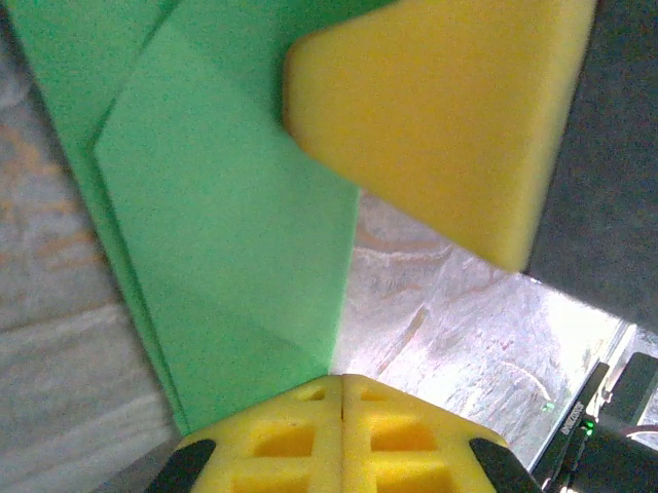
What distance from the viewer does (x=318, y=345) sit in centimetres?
8.5

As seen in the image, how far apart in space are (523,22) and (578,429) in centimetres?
39.4

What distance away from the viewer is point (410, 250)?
105 millimetres

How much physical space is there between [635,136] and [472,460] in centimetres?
4.7

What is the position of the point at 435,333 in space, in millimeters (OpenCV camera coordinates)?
(32, 27, 127)

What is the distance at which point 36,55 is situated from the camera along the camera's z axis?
0.139 feet

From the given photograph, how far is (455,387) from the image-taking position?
150 millimetres

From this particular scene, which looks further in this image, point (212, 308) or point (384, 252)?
point (384, 252)

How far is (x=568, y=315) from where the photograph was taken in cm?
25.2

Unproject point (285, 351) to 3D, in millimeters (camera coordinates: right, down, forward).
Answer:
(-9, 20, 78)

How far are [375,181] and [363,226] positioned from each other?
0.113 ft

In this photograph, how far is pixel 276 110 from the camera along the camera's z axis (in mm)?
64

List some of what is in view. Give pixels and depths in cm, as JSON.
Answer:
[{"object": "green paper", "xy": [225, 226], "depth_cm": 6.3}]

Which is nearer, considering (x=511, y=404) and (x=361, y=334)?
(x=361, y=334)

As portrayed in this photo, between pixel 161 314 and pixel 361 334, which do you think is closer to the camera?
pixel 161 314

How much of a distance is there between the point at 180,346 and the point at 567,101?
0.198 ft

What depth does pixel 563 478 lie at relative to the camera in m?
0.328

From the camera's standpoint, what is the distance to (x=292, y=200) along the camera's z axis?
7.0 cm
